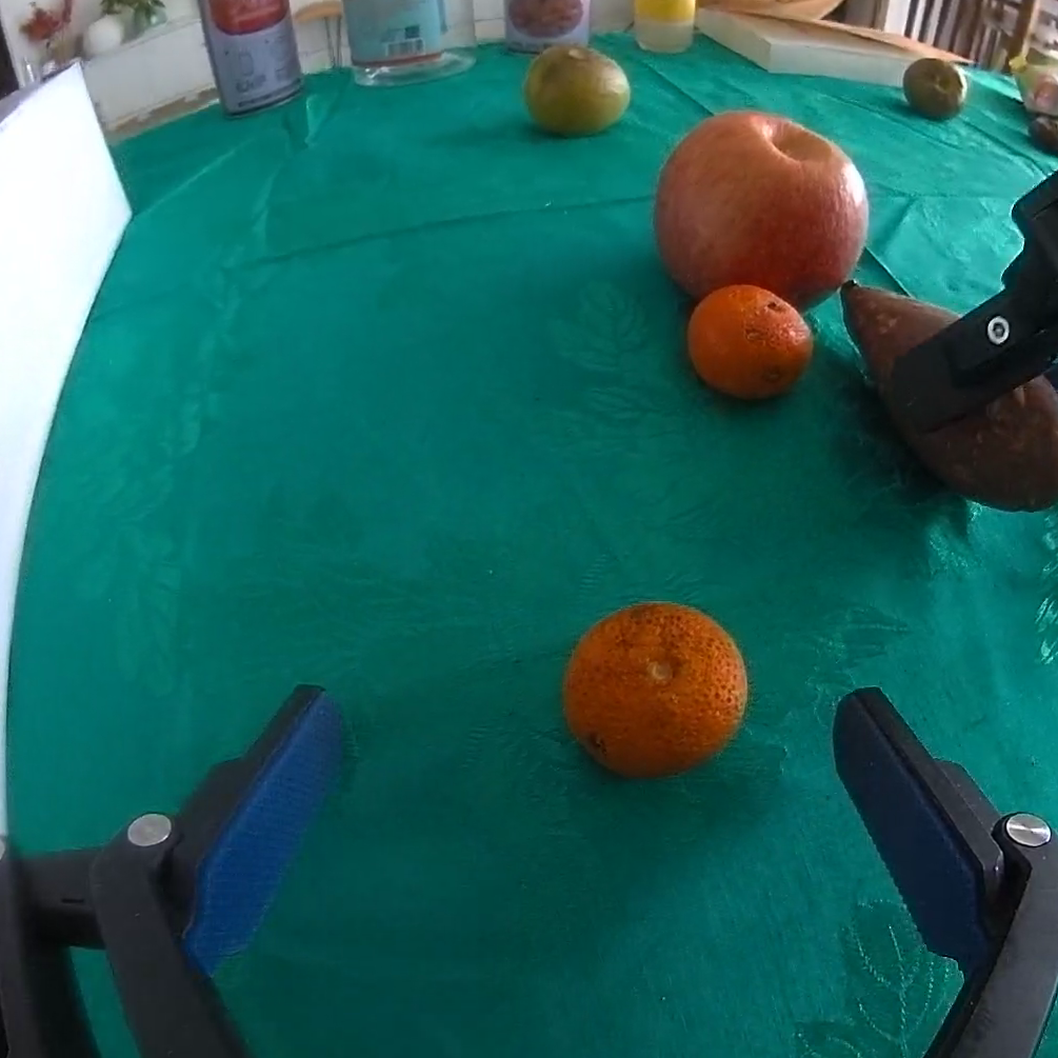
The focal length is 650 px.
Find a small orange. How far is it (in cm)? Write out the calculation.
Pixel: (657, 683)
Endpoints: (562, 690), (746, 690)
Size in the image = 746 - 562 = 184 px
Actual size ≈ 3.2 cm
Depth = focal length · actual size / size in the image = 650 · 3.2 / 184 = 11.3 cm
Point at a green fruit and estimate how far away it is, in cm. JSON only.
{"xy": [575, 90], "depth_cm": 25.6}
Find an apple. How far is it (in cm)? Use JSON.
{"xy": [756, 199], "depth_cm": 15.9}
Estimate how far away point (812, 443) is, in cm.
16.6
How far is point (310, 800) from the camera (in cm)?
9.7
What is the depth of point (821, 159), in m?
0.162
